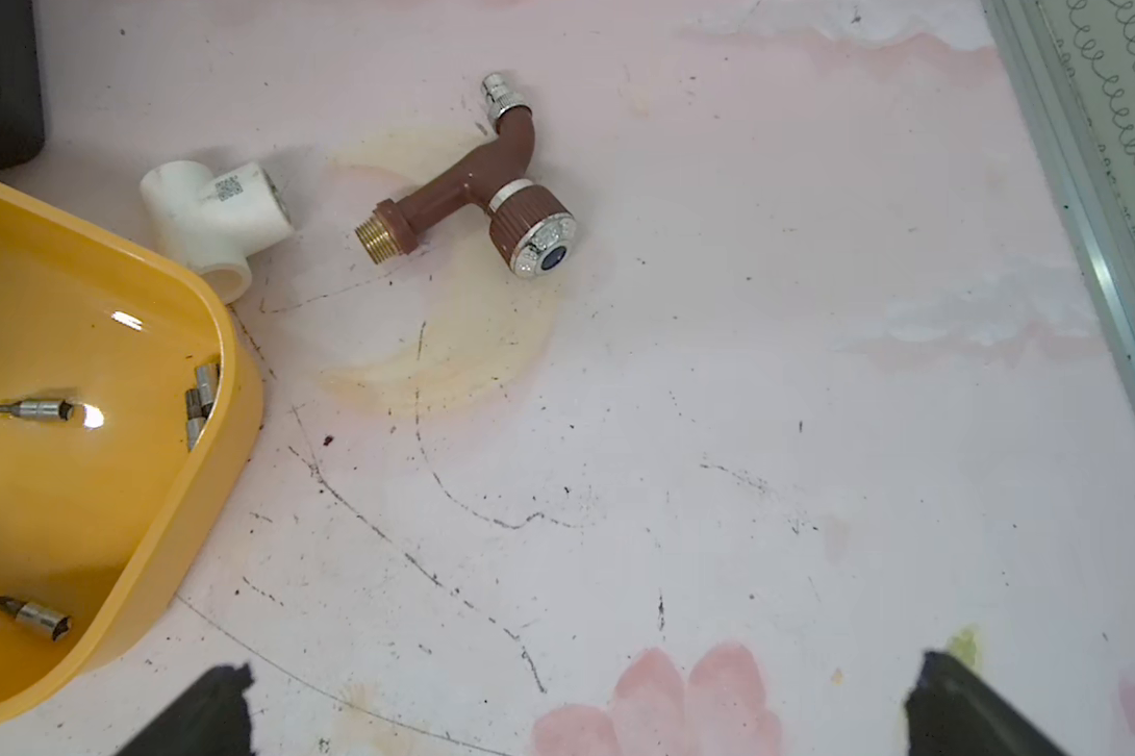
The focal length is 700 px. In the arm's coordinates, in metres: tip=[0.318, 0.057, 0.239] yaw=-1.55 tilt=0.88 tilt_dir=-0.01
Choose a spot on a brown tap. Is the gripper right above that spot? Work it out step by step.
Brown tap: pixel (488, 178)
Where the gripper would land: (553, 650)
Error right in the picture ≈ -0.037 m
Error up in the picture ≈ 0.197 m
Picture right, in the arm's axes = (cos(yaw), sin(yaw)) = (cos(-1.55), sin(-1.55)) = (0.021, -1.000)
Picture up, in the arm's axes = (-sin(yaw), cos(yaw)) = (1.000, 0.021)
Move = error right × picture right + error up × picture up = -0.037 × (0.021, -1.000) + 0.197 × (1.000, 0.021) = (0.196, 0.041) m
Target = tip + move = (0.318, 0.057) + (0.196, 0.041) = (0.514, 0.098) m
Distance to move = √(0.196² + 0.041²) = 0.200 m
Lined up (within 0.02 m)? 0.200 ≥ 0.02, so no
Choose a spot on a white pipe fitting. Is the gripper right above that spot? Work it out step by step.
White pipe fitting: pixel (218, 218)
Where the gripper would land: (553, 650)
Error right in the picture ≈ -0.159 m
Error up in the picture ≈ 0.166 m
Picture right, in the arm's axes = (cos(yaw), sin(yaw)) = (cos(-1.55), sin(-1.55)) = (0.021, -1.000)
Picture up, in the arm's axes = (-sin(yaw), cos(yaw)) = (1.000, 0.021)
Move = error right × picture right + error up × picture up = -0.159 × (0.021, -1.000) + 0.166 × (1.000, 0.021) = (0.163, 0.162) m
Target = tip + move = (0.318, 0.057) + (0.163, 0.162) = (0.481, 0.219) m
Distance to move = √(0.163² + 0.162²) = 0.230 m
Lined up (within 0.02 m)? 0.230 ≥ 0.02, so no
